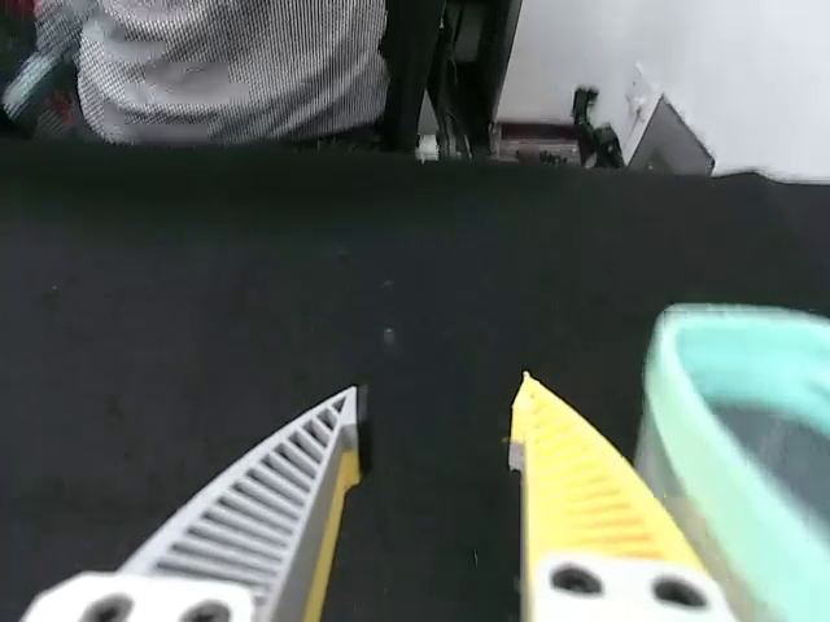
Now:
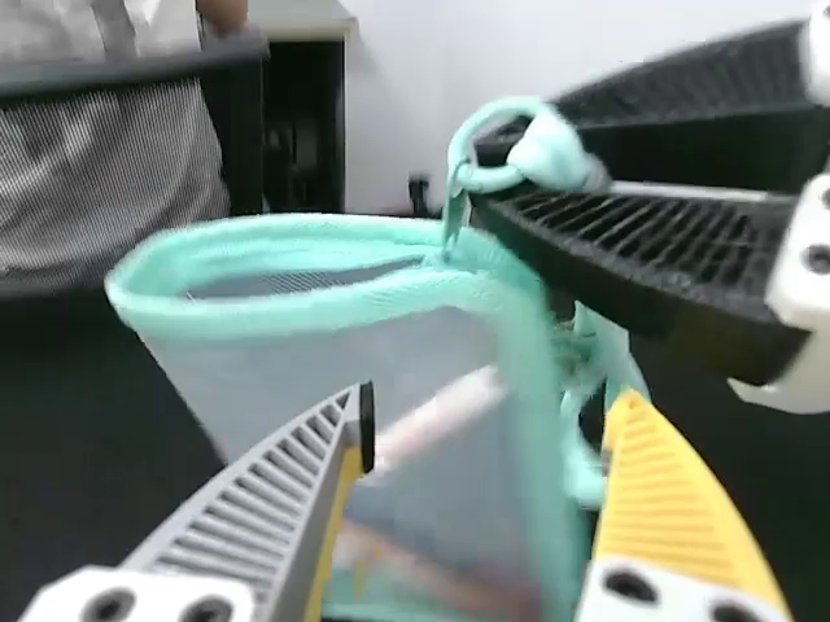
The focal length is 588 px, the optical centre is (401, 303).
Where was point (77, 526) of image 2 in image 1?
[173, 402]
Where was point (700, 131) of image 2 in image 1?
out of view
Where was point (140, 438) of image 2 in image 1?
[255, 318]
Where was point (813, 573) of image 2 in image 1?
out of view
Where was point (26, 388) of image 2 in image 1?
[148, 232]
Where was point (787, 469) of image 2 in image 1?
out of view
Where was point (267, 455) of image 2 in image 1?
on the gripper
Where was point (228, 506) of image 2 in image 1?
on the gripper
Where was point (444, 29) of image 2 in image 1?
out of view
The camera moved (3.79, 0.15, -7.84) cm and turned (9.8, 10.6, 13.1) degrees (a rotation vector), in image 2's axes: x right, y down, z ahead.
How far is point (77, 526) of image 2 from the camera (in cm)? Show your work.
Match in image 1: (173, 402)
Lens distortion: small
With the camera's turn undone = (173, 402) rotated by (-9.8, -10.6, -13.1) degrees = (66, 596)
Shift in y = 596 - 526 = 70 px
Pixels from centre = 596 - 303 = 293 px
Depth = (focal length · move down - pixels from centre · move ahead) / shift = (588 · 0.15 - 293 · (-7.84)) / 70 = (88.2 - (-2297.12)) / 70 = 2385.32 / 70 = 34.1 cm
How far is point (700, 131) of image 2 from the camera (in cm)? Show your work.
Match in image 1: out of view, so can't triangulate
Estimated depth ≈ 11.1 cm
